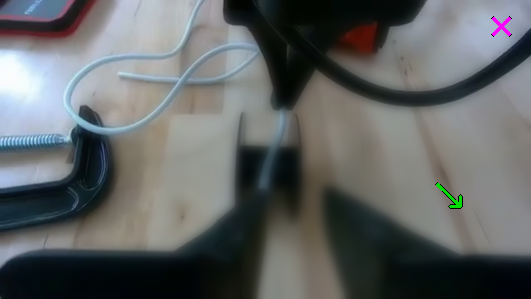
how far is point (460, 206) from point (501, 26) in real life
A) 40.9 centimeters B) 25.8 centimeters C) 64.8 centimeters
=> B
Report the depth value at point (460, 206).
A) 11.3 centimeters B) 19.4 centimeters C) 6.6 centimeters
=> B
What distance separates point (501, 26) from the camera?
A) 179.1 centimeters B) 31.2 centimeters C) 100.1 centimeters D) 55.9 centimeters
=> B
